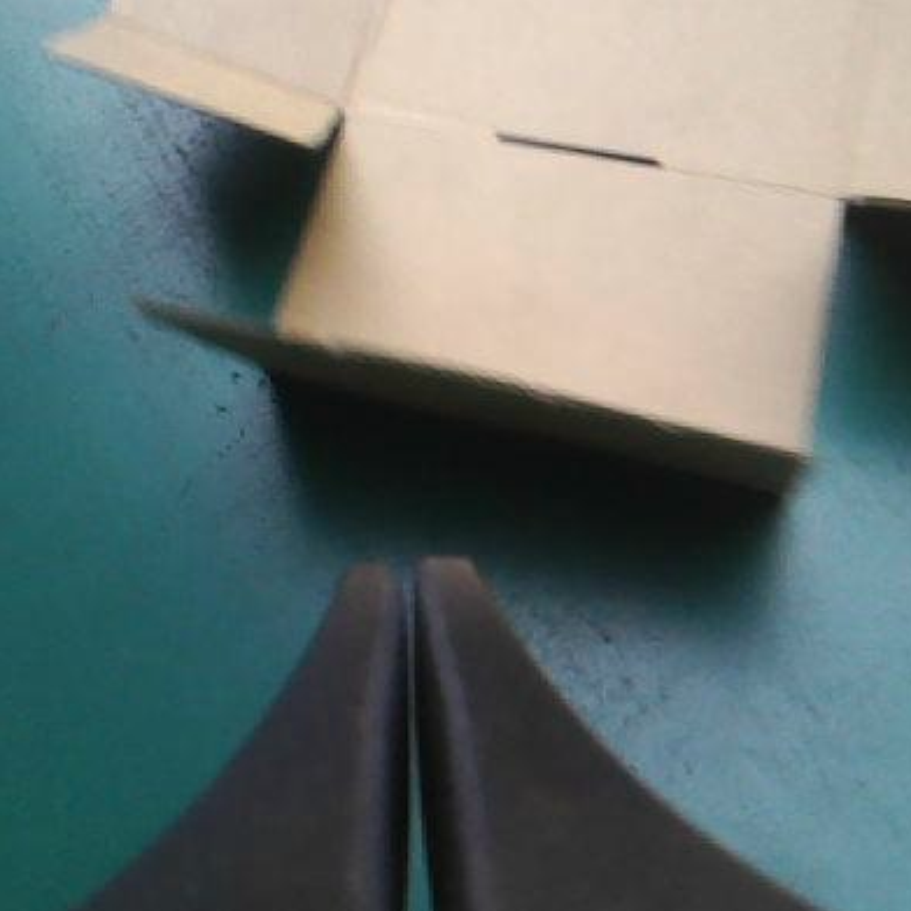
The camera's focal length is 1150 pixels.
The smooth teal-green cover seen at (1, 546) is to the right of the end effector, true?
no
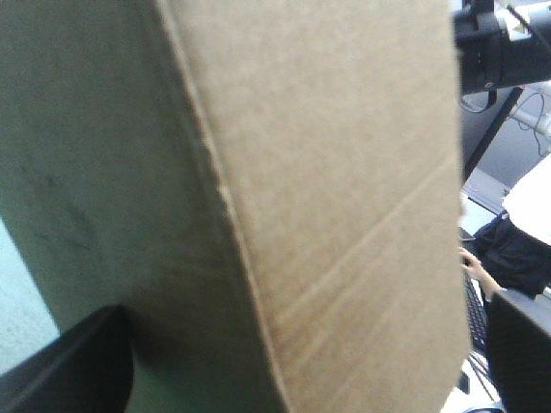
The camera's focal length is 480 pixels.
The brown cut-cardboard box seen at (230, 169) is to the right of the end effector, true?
no
